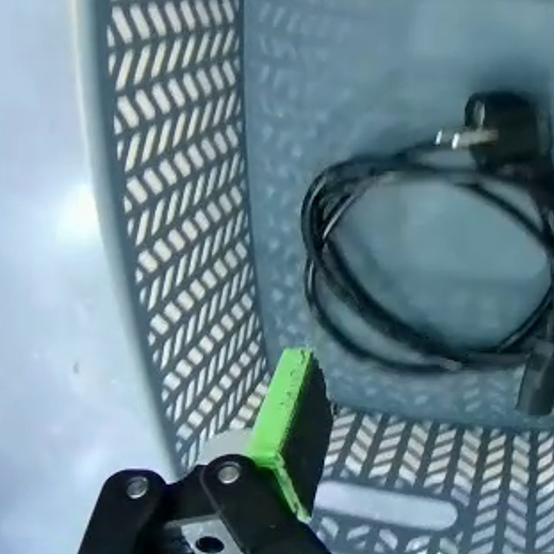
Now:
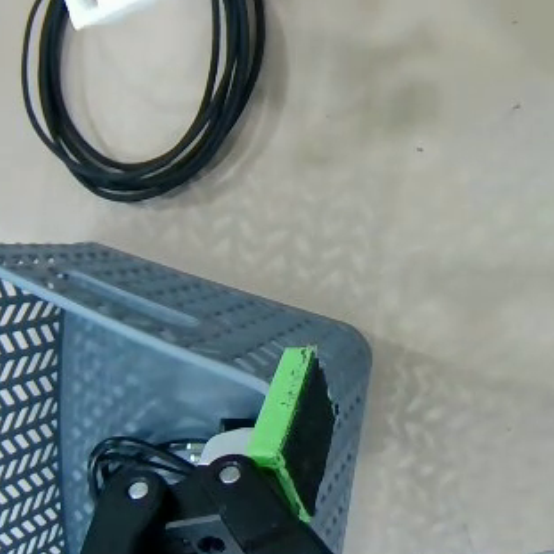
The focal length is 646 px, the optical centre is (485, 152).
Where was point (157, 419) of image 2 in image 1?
[375, 123]
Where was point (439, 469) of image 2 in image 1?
out of view
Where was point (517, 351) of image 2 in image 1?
out of view
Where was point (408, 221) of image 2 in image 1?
out of view
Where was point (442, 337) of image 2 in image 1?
out of view
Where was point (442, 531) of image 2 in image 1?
out of view
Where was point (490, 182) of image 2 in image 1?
out of view
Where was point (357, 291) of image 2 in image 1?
out of view
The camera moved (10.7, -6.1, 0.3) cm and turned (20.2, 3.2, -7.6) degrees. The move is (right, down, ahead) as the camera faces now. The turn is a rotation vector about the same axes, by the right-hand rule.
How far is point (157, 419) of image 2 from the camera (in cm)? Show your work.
Same point in image 1: (375, 123)
Lens distortion: too large to triangulate
Estimated depth ≈ 31.9 cm
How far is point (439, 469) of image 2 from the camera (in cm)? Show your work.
Same point in image 1: out of view, so can't triangulate
Estimated depth ≈ 31.4 cm
